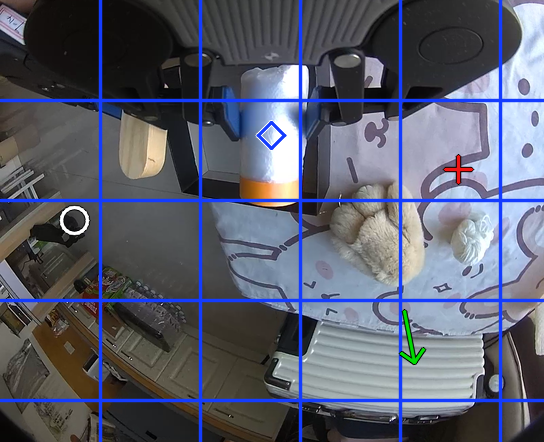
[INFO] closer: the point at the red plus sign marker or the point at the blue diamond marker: point at the blue diamond marker
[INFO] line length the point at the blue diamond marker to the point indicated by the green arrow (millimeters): 540
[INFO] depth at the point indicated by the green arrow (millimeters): 378
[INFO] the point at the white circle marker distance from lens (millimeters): 1341
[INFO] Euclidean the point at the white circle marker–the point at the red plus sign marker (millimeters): 1929
